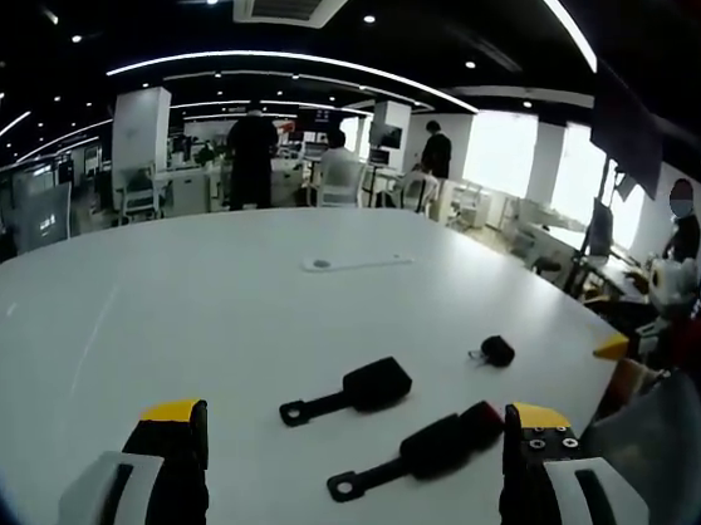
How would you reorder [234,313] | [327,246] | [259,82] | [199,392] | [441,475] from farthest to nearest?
[259,82] → [327,246] → [234,313] → [199,392] → [441,475]

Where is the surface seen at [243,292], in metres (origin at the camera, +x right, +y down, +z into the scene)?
(-0.204, 0.054, 0.475)

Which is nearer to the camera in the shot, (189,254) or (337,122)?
(189,254)

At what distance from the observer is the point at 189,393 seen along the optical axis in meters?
0.250

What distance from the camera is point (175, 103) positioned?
4355mm

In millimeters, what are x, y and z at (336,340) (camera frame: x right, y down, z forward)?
(-22, 116, 383)

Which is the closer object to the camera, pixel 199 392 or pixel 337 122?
pixel 199 392

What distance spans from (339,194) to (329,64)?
11.102 ft

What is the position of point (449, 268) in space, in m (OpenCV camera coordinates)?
(0.270, 0.014, 0.694)

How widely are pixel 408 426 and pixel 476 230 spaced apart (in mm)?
4407

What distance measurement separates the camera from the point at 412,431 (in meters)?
0.248

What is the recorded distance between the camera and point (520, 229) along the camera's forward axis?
7.360ft

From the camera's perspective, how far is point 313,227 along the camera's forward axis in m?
0.876

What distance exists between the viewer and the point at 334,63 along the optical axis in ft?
12.299

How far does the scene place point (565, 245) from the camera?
171.3cm

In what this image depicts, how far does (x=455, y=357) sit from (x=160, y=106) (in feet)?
18.860

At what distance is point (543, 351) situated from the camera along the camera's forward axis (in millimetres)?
388

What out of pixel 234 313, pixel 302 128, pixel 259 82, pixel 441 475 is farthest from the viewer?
pixel 259 82

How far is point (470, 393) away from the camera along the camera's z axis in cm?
30.1

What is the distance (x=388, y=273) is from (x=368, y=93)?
21.045ft

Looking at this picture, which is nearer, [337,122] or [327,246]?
[327,246]

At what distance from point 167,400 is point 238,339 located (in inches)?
5.63

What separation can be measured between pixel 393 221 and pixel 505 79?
14.339ft
